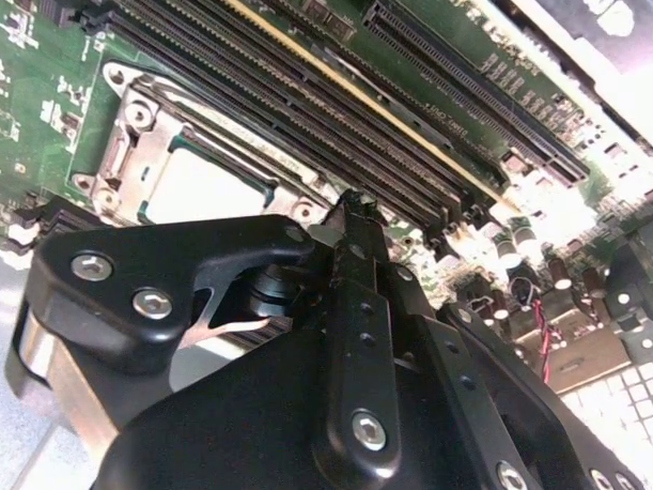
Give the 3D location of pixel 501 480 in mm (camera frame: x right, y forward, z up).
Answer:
(26, 62, -35)

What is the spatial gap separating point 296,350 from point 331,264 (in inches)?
1.58

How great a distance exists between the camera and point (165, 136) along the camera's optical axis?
0.496 feet

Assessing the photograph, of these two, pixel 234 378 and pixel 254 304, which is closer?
pixel 234 378

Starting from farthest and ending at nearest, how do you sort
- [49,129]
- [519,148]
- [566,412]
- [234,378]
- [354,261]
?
[49,129], [519,148], [354,261], [566,412], [234,378]

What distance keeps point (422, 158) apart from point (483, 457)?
4.12 inches

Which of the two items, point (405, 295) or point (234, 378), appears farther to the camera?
point (405, 295)

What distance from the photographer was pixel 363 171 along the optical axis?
15.8 centimetres

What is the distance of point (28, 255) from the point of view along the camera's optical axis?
192mm

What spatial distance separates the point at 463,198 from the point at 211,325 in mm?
102

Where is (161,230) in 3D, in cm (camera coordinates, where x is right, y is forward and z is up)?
(-3.3, 8.6, 0.3)

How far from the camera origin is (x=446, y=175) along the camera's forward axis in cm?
15.2

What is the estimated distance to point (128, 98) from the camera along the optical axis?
145 millimetres

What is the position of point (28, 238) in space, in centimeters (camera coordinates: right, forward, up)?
(-12.9, 18.1, 0.3)

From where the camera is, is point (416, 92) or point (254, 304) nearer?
point (254, 304)

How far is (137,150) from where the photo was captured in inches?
6.17

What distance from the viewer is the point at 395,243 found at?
0.18m

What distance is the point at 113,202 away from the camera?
175mm

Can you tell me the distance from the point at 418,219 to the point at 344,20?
0.08m

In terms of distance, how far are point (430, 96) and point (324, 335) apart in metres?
0.09

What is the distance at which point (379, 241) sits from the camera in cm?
13.5

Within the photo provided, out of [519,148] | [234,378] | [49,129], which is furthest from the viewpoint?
[49,129]

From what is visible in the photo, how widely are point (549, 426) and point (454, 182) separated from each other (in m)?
0.09
